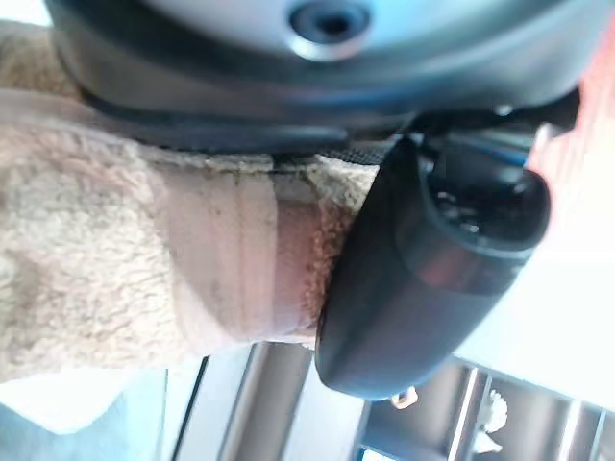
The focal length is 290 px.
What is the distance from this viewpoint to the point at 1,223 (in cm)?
7.9

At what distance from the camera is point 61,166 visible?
0.077 metres

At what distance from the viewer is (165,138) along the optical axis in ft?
0.234

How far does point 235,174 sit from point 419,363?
0.066 metres

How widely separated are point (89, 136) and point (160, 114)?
31 millimetres

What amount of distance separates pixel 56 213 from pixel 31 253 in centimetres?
1.5

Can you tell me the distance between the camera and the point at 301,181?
72mm

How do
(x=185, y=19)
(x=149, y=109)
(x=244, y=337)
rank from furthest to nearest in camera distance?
(x=244, y=337)
(x=149, y=109)
(x=185, y=19)

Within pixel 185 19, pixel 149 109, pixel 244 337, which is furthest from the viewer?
pixel 244 337

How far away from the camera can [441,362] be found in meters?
0.073

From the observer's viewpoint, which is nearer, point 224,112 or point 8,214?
point 224,112

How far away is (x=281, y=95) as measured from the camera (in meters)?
0.050

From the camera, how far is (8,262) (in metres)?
0.083

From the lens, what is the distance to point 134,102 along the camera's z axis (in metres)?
0.058

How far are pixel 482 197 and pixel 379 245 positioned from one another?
0.87 inches

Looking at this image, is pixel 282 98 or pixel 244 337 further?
pixel 244 337

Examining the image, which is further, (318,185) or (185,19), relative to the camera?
(318,185)

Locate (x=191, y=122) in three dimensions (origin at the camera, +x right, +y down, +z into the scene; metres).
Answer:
(-0.027, -0.025, 0.061)

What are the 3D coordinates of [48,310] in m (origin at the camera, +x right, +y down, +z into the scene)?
(-0.080, 0.020, 0.085)

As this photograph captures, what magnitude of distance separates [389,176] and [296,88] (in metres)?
0.026

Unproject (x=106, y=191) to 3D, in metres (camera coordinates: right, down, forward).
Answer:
(-0.058, -0.014, 0.079)

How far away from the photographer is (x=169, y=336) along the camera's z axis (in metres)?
0.087
